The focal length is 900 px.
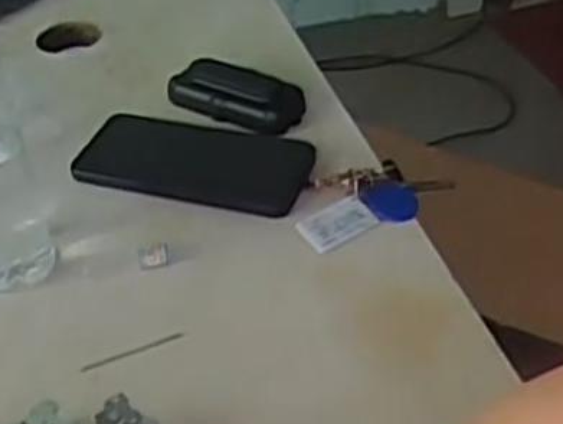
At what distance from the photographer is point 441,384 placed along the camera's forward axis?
1.616 feet

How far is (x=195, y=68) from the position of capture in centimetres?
72.3

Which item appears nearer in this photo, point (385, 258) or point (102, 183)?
point (385, 258)

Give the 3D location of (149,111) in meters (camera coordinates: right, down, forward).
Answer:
(-0.104, -0.079, 0.705)

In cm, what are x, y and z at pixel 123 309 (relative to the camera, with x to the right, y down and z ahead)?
(-9.5, 5.8, 53.4)

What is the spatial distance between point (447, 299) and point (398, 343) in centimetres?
4.4

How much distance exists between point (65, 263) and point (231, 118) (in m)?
0.181

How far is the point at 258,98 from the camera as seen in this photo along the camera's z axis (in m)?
0.684

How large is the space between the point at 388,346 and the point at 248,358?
0.080 meters

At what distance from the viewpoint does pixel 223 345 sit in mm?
516

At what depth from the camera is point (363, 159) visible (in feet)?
2.306

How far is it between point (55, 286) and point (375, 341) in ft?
0.666

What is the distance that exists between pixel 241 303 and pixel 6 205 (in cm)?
15.9

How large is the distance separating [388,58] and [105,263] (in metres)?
1.977

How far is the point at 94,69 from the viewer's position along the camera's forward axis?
0.732m

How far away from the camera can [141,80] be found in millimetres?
719

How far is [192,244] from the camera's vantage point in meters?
0.591

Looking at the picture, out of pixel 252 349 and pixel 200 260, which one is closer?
pixel 252 349

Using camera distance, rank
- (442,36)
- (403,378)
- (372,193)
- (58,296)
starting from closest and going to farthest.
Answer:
(403,378) → (58,296) → (372,193) → (442,36)

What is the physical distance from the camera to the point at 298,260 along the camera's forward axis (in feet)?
1.871

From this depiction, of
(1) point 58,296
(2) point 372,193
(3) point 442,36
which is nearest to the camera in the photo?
(1) point 58,296

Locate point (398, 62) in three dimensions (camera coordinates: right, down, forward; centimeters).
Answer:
(31.1, -39.8, 243.4)

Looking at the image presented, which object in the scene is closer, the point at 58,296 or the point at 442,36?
the point at 58,296
